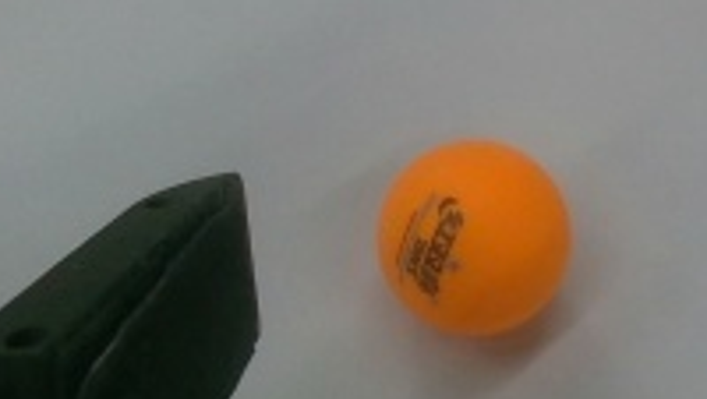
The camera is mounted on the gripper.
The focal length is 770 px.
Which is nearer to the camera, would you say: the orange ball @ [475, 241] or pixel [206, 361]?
pixel [206, 361]
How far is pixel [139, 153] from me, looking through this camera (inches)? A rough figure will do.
8 in
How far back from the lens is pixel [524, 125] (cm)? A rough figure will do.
20 cm
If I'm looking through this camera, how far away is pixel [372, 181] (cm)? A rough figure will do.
19 cm
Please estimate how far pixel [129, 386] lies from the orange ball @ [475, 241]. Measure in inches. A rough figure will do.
3 in
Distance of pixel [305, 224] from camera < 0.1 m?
no
